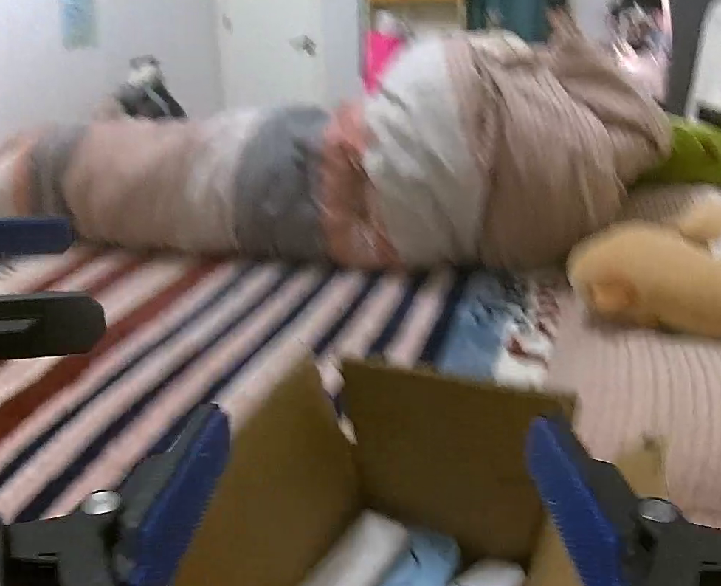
Query: Guess how far pixel (15, 161) is from the lens.
Result: Approx. 75.9 cm.
Query: how much further back is pixel (689, 20) compared to pixel (632, 429)
Result: Approx. 62.5 cm.
Query: Camera distance of pixel (575, 269)?
Result: Approx. 44.9 cm.
Query: does pixel (564, 374) sit further than 98 cm away from the lens
Result: Nope.
Query: Please report how much more distance separates the camera from pixel (274, 373) than from pixel (356, 387).
Result: Approx. 26.2 cm.
